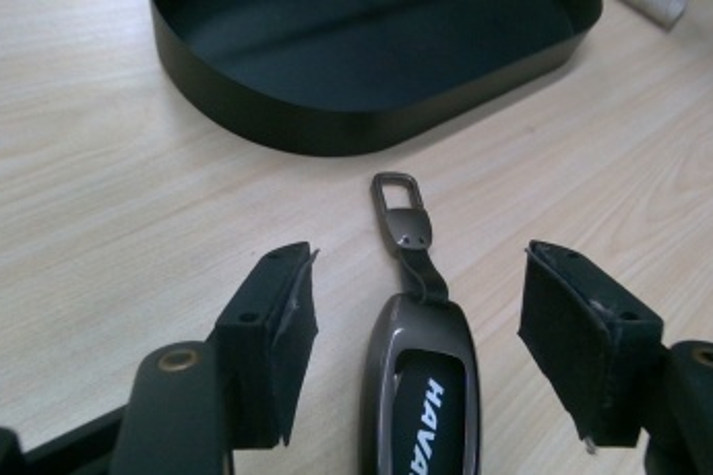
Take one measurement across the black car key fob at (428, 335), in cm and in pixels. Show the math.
Actual size ≈ 3.4 cm
Edge pixels: (373, 334), (470, 337)
Size in pixels = sqrt((470 - 373)^2 + (337 - 334)^2) = 97 px
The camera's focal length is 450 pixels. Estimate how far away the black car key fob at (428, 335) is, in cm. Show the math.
Depth = focal length * actual size / size in pixels = 450 * 3.4 / 97 = 15.8 cm
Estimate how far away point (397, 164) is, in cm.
21.7
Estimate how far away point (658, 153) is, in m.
0.28
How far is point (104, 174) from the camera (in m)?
0.17
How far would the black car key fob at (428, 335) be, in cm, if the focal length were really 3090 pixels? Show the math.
Depth = focal length * actual size / size in pixels = 3090 * 3.4 / 97 = 108.3 cm
